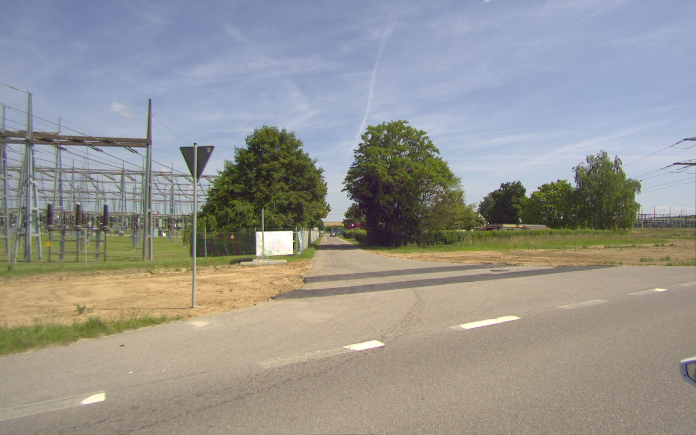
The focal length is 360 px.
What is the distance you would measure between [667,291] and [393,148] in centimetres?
3674

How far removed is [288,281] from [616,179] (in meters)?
78.2

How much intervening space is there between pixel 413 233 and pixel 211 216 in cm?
2252

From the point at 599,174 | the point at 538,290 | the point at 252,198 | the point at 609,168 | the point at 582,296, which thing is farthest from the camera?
the point at 599,174

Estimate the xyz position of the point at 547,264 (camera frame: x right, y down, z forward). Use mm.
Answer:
(9064, 1983, 16436)

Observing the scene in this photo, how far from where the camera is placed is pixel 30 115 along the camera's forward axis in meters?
28.0

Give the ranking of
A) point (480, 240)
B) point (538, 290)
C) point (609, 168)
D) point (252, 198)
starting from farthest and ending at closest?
point (609, 168), point (480, 240), point (252, 198), point (538, 290)

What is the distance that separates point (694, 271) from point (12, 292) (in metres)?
21.2

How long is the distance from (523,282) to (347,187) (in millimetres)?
36395

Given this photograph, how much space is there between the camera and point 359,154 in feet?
144

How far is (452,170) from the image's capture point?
42690 millimetres

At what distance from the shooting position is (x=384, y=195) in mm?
36573

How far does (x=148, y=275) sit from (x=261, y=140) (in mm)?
24322

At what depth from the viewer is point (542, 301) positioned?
7231mm

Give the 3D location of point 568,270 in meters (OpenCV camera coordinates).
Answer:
(8.27, 1.82, 13.52)

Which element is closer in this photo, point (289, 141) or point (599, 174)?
point (289, 141)

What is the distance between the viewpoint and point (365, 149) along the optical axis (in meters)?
40.1

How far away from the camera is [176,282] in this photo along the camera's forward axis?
11.3 m

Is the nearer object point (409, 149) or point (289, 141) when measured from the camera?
point (289, 141)

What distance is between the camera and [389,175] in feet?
114

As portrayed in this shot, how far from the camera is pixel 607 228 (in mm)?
65092

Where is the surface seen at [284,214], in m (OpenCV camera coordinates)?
(-6.33, -0.53, 34.11)
